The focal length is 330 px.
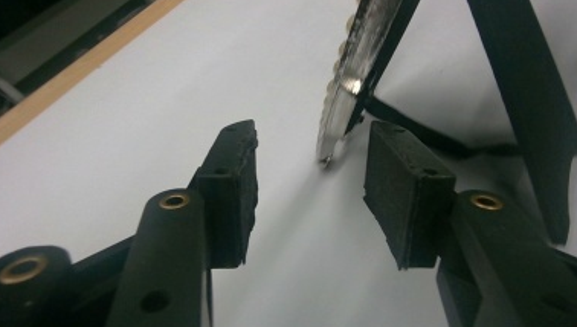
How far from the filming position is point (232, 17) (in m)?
0.338

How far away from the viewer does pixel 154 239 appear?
6.5cm

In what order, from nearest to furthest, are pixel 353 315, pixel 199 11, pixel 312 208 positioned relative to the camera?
pixel 353 315 < pixel 312 208 < pixel 199 11

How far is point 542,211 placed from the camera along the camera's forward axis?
13.3 cm

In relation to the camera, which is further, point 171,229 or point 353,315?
point 353,315

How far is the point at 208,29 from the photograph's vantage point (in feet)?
1.098

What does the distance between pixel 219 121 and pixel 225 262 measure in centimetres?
16.7

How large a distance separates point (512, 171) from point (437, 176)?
11.6 centimetres

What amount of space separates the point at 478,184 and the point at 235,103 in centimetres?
17.0

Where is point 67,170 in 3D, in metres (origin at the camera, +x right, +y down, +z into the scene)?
(-0.167, 0.005, 0.251)

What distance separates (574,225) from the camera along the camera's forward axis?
0.467 ft

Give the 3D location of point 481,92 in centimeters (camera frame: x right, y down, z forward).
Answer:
(11.8, -4.3, 20.0)

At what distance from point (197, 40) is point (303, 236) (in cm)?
24.1

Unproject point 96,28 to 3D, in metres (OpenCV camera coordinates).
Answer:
(-0.939, -0.663, 1.623)

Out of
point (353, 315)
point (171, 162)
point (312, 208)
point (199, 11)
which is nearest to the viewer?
point (353, 315)

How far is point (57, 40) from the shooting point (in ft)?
4.921

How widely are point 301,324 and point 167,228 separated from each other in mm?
102

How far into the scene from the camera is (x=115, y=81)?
31.6cm

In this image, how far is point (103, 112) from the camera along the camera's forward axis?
0.288 m

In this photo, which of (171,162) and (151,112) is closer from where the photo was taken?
(171,162)

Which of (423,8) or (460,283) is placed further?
(423,8)

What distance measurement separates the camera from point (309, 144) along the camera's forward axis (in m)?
0.209

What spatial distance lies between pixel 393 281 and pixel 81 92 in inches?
12.70
